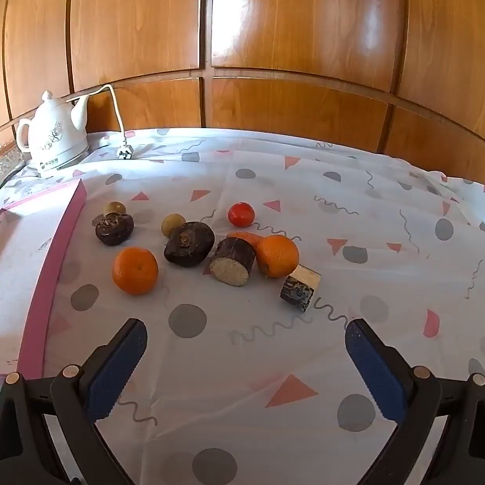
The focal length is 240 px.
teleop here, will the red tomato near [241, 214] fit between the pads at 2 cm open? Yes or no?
No
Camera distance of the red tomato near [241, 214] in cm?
26.5 cm
